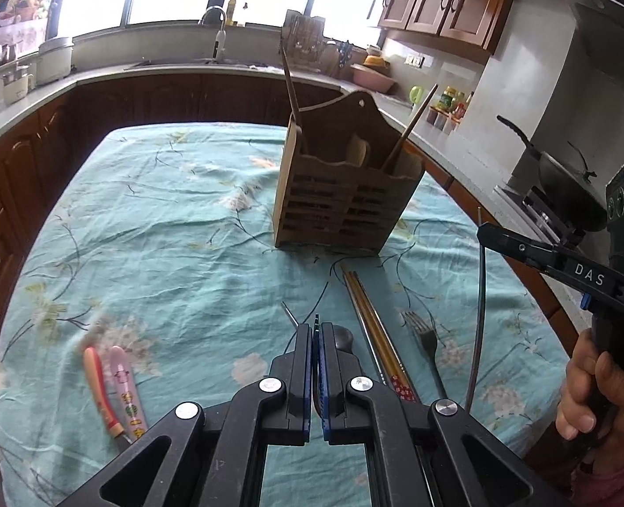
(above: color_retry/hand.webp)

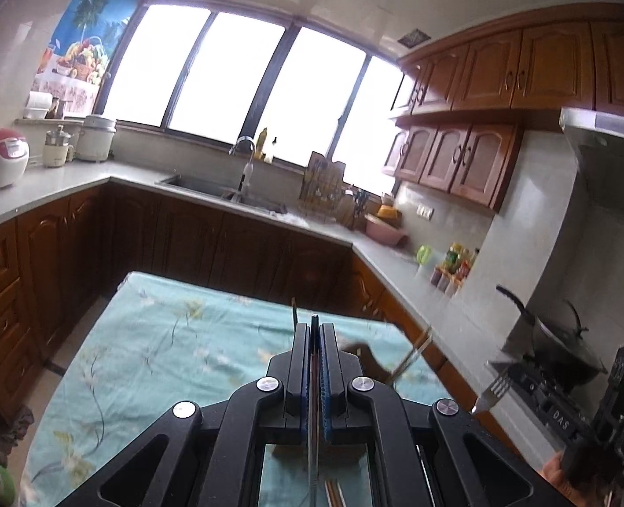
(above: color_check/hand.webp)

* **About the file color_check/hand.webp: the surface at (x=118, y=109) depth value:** 58.0 in
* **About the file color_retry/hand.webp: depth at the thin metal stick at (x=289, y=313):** 10.6 in
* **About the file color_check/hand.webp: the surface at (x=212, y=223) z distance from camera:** 49.9 in
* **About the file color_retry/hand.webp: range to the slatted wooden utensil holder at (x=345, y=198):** 11.9 in
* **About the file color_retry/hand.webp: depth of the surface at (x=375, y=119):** 12.0 in
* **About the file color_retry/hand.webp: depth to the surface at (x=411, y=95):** 58.1 in
